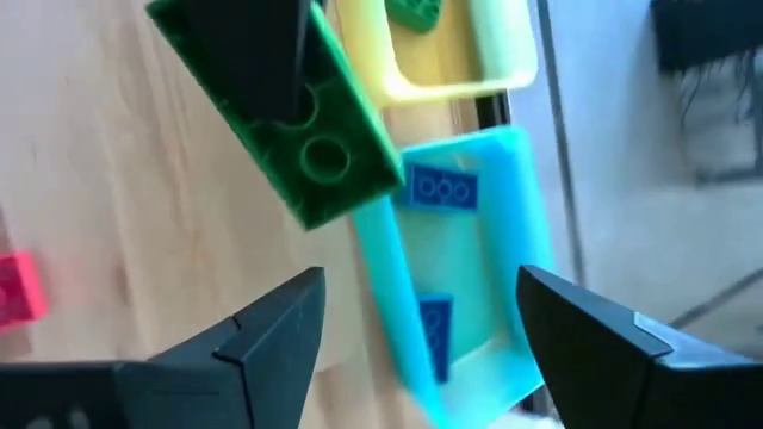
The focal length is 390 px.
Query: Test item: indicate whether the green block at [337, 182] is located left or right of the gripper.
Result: Left, no doubt.
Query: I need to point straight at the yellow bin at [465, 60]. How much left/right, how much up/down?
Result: Adjust 2.2 in to the right and 2.5 in up.
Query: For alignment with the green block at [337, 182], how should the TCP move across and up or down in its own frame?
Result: The alignment correction needed for the green block at [337, 182] in the gripper's frame is 1.0 in to the left and 1.0 in up.
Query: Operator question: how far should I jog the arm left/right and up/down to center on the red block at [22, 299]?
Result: 7.2 in to the left and 1.7 in down, then it's aligned.
